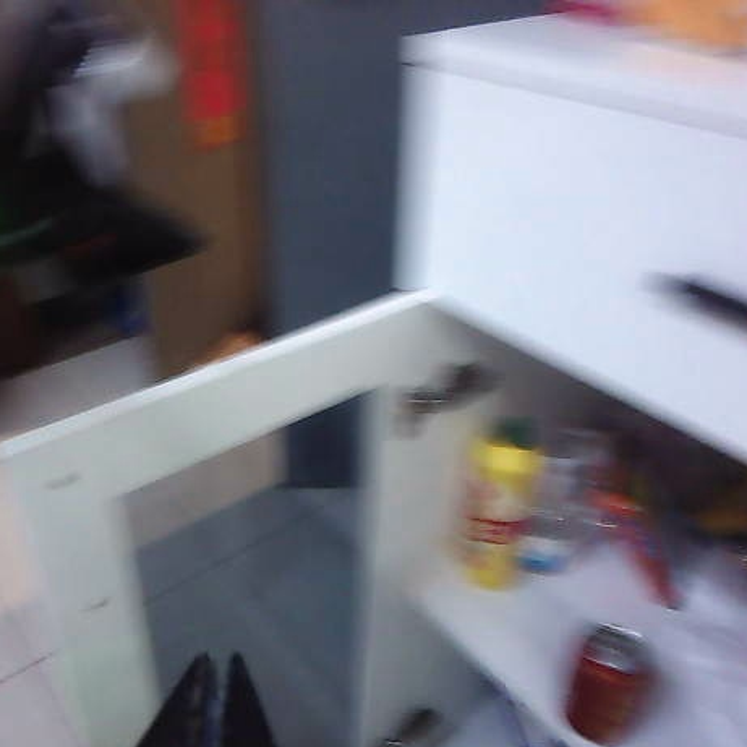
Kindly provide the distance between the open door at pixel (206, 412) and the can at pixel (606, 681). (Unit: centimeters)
Best guess: 44.8 cm.
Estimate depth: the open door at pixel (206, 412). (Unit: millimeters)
Close to 551 mm.
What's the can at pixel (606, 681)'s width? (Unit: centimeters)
7.2 cm wide.
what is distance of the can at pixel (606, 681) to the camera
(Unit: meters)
The depth is 0.673 m.
